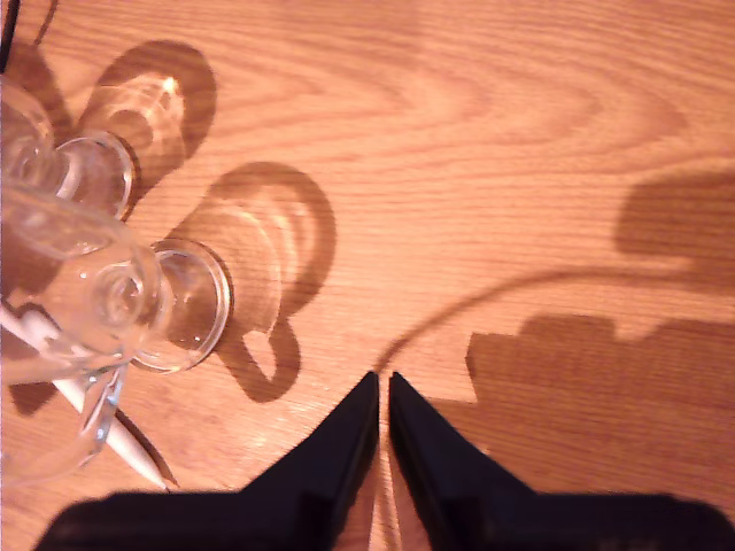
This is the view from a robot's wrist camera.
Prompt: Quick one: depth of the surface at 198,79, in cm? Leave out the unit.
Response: 23.4

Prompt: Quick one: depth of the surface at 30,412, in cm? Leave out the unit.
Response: 22.9

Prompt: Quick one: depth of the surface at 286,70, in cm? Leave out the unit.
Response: 22.3

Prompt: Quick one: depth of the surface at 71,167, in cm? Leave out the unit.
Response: 24.4

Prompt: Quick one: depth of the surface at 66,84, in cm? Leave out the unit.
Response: 25.2

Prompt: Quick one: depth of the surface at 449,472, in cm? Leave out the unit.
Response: 8.4

